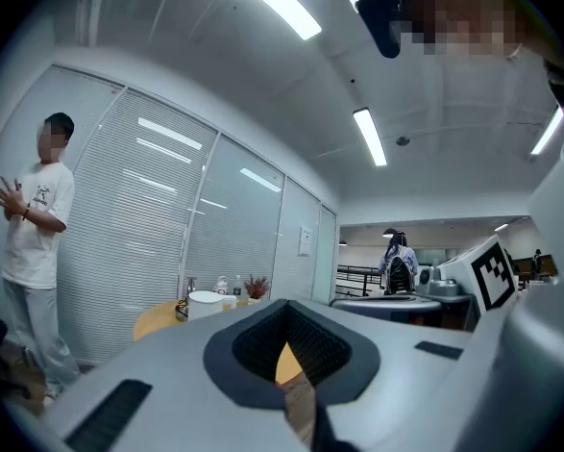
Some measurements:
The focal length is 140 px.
- Tell me if point (299, 136) is nearer to the camera than 3 metres.
- yes
- Tell me if point (406, 137) is nearer to the camera than 1 metre.
- no
- Tell me if point (258, 203) is nearer to the camera than 3 metres.
- yes
- Tell me if point (340, 207) is nearer to the camera than 3 metres.
- no
- Tell me if point (380, 168) is nearer to the camera than 5 metres.
- yes
- Tell me if point (347, 236) is nearer to the camera than 11 metres.
- yes
- How far back from the lens is point (266, 101)? Reply in plain English.
- 1.83 metres from the camera.
